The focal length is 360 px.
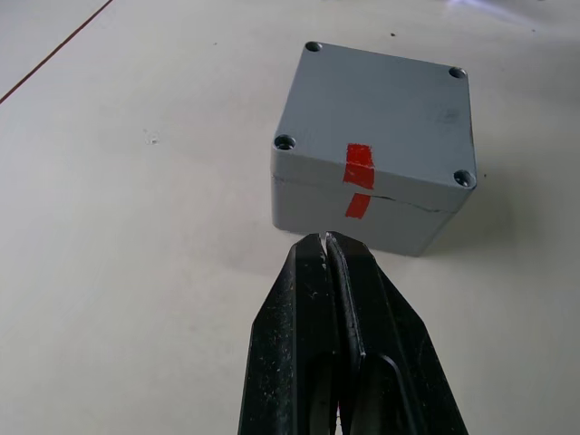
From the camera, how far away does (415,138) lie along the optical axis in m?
0.139

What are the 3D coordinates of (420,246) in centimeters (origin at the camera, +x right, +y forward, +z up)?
(5.9, 16.2, -1.4)

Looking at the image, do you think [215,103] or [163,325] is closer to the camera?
[163,325]

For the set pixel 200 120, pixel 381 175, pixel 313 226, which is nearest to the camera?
pixel 381 175

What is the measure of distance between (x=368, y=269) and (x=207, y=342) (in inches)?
3.76

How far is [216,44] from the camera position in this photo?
252 millimetres

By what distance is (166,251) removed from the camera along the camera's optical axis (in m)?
0.166

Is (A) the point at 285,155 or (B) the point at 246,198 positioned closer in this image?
(A) the point at 285,155

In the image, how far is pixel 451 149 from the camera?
138 mm

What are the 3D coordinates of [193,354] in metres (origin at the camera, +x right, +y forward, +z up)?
(-0.039, 0.142, -0.055)

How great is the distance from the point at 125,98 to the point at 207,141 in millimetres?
64

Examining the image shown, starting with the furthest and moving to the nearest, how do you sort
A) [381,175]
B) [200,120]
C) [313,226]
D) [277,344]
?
[200,120], [313,226], [381,175], [277,344]

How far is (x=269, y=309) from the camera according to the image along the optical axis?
0.068 m

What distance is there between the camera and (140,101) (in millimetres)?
218

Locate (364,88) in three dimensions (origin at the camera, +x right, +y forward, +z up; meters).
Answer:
(0.032, 0.154, 0.055)

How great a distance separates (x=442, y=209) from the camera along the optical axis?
0.452ft

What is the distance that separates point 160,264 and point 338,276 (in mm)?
112

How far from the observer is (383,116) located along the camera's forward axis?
0.145 m

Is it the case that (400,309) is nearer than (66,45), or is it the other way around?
(400,309)

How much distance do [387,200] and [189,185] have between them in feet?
0.337

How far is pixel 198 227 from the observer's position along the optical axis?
17.4 centimetres

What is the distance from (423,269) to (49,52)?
271 millimetres

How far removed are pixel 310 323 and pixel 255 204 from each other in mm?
125
